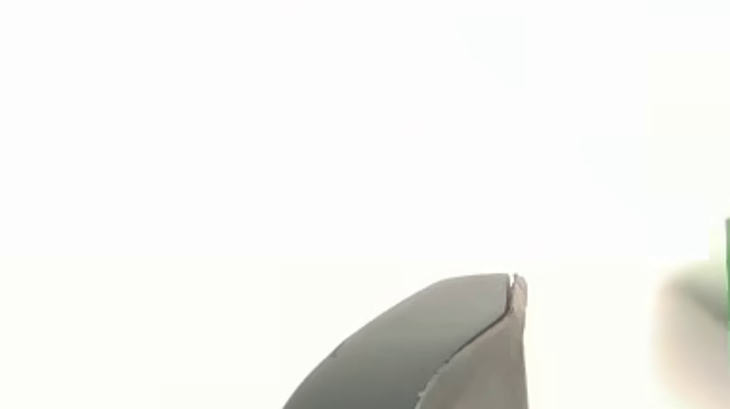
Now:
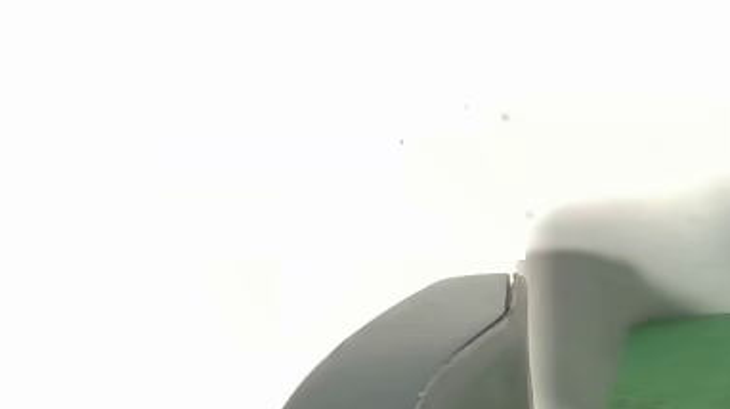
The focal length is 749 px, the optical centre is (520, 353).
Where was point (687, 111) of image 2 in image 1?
out of view
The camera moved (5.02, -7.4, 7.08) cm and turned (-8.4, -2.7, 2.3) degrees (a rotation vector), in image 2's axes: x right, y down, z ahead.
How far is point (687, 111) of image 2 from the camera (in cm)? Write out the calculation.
In image 1: out of view, so can't triangulate
Estimated depth: about 13.1 cm
